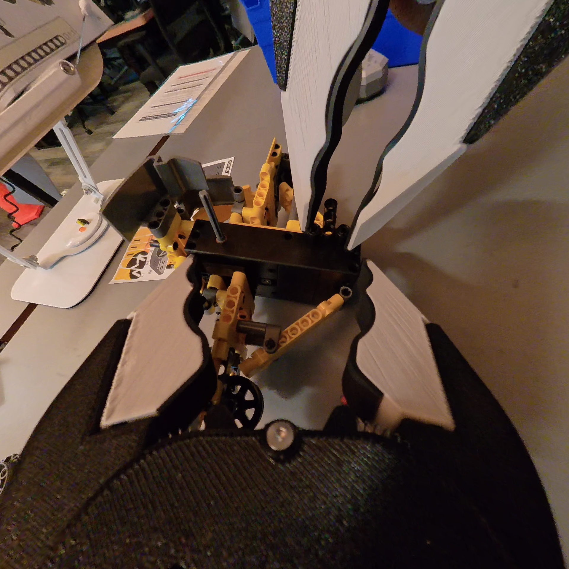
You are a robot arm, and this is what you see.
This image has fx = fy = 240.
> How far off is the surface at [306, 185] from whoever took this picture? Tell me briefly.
Looking through the camera, the surface at [306, 185] is about 113 mm away.
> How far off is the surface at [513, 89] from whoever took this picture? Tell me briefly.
Looking through the camera, the surface at [513, 89] is about 68 mm away.
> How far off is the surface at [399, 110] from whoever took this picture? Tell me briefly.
Looking through the camera, the surface at [399, 110] is about 273 mm away.
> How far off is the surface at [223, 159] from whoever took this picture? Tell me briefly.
Looking through the camera, the surface at [223, 159] is about 339 mm away.
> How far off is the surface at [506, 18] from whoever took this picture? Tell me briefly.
Looking through the camera, the surface at [506, 18] is about 62 mm away.
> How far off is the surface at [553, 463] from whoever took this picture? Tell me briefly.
Looking through the camera, the surface at [553, 463] is about 115 mm away.
